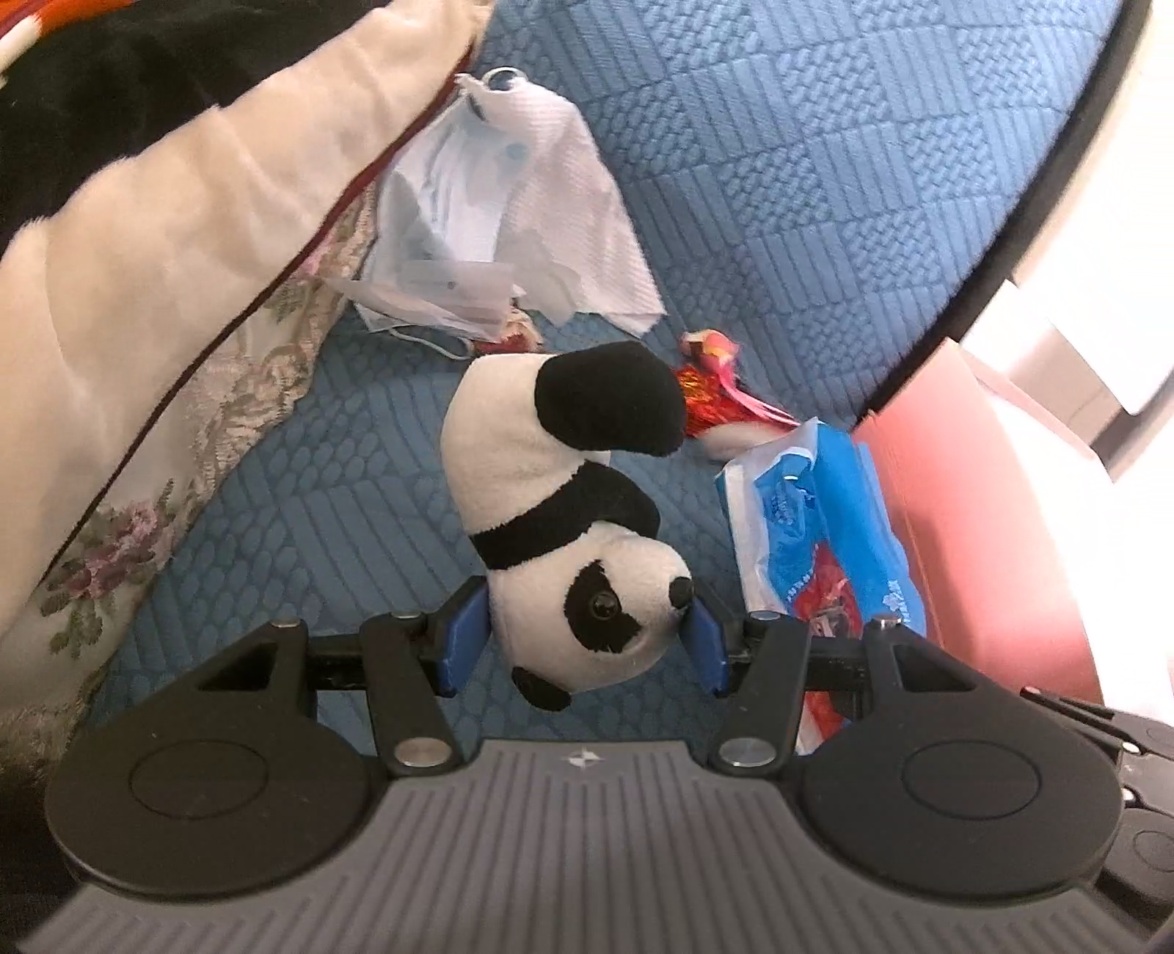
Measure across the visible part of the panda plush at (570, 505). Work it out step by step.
Actual size ≈ 8.7 cm
Edges: (555, 355), (590, 689)
Apparent size = √((590 − 555)² + (689 − 355)²) = 336 px
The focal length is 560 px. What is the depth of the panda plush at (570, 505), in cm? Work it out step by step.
Distance from the camera = focal length × actual size ÷ apparent size = 560 × 8.7 ÷ 336 = 14.5 cm
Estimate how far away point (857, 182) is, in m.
0.290
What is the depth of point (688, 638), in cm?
12.8
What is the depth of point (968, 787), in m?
0.045
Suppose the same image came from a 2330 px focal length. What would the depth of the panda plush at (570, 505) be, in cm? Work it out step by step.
Distance from the camera = focal length × actual size ÷ apparent size = 2330 × 8.7 ÷ 336 = 60.3 cm
